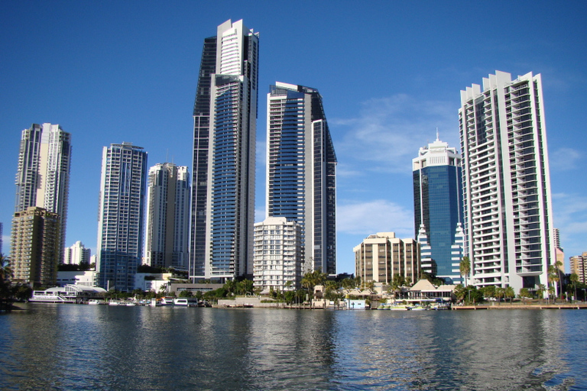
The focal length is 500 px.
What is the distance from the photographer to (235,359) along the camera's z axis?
51719 mm

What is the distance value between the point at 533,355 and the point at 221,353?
33533 mm

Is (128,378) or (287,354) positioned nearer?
(128,378)

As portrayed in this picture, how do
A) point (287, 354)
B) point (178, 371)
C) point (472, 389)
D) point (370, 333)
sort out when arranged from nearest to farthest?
point (472, 389), point (178, 371), point (287, 354), point (370, 333)

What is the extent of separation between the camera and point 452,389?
124 feet

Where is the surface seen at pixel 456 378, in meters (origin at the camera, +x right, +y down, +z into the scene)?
(13.60, 15.26, 41.75)

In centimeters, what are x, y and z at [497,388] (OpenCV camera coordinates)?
(1555, 1468, 3809)

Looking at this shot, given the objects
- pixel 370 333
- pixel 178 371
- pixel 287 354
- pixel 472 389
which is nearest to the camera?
pixel 472 389

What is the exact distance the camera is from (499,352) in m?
54.9

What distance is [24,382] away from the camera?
130 feet

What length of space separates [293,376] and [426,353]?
19.6 meters

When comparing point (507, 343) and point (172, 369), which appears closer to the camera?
point (172, 369)

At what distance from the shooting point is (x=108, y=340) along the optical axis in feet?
229

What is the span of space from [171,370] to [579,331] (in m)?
63.9

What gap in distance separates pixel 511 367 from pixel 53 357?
45.5m

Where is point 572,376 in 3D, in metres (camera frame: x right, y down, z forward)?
(23.58, 15.37, 42.41)

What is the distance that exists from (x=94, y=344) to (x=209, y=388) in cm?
3306

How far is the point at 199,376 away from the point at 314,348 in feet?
66.8

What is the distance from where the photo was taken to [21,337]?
68750 millimetres

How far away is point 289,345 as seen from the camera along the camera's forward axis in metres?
63.3

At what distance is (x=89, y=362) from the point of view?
49844 mm

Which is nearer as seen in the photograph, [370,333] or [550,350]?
[550,350]

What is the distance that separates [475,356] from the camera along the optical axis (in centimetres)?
5288
